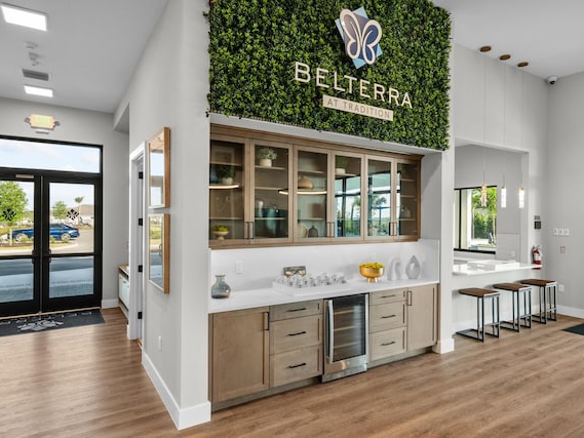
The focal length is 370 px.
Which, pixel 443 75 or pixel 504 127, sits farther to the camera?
pixel 504 127

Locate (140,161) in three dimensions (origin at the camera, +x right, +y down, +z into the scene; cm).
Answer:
(-187, -71, 458)

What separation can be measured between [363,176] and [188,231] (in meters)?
2.20

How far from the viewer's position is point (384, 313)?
391cm

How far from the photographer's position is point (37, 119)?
214 inches

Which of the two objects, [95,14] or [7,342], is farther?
[7,342]

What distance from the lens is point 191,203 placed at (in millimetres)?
2796

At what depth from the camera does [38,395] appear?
3.28 metres

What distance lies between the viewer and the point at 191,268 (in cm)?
281

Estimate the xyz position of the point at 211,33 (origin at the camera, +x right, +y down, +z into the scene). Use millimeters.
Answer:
(-612, -1422, 2843)

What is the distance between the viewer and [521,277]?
589 centimetres

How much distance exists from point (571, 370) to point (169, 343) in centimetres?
401

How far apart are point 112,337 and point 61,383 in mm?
1358

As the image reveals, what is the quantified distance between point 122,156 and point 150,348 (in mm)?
4122

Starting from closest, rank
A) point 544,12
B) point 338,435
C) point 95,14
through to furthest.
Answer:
point 338,435 → point 95,14 → point 544,12

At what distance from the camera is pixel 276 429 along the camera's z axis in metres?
2.73

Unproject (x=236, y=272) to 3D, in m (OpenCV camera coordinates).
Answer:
(-0.55, 0.53, 3.70)

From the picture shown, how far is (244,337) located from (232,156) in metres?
1.60

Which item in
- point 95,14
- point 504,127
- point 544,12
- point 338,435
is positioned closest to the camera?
point 338,435

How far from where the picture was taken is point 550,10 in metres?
4.20

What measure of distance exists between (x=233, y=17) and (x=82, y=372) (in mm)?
3648

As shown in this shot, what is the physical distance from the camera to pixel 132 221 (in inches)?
188

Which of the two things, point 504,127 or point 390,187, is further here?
point 504,127
